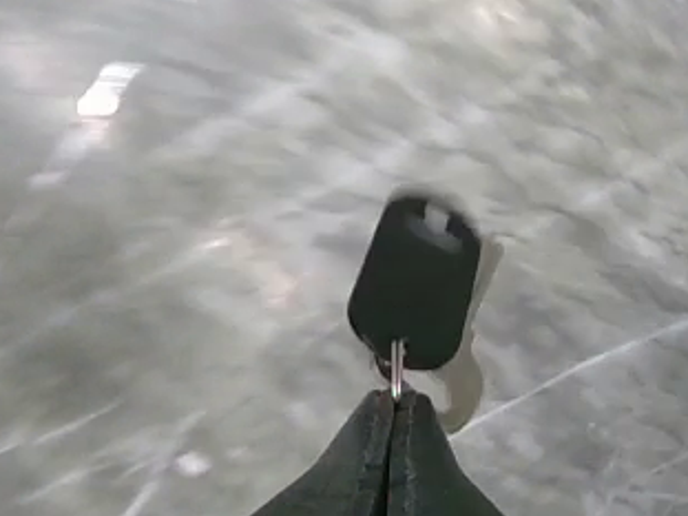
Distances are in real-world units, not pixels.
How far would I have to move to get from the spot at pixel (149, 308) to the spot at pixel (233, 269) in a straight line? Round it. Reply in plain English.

They're about 3 cm apart.

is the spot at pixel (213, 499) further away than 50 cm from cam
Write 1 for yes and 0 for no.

0

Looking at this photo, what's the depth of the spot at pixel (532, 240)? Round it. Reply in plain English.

It's about 23 cm away.

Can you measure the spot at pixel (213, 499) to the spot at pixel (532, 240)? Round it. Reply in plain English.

About 12 cm, straight-line.

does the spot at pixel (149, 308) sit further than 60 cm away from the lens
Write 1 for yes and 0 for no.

0

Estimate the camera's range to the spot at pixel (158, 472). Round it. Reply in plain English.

Roughly 26 cm.

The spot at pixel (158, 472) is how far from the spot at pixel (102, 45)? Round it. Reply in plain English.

About 12 cm, straight-line.

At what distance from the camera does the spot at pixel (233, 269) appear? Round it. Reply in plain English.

About 25 cm from the camera.

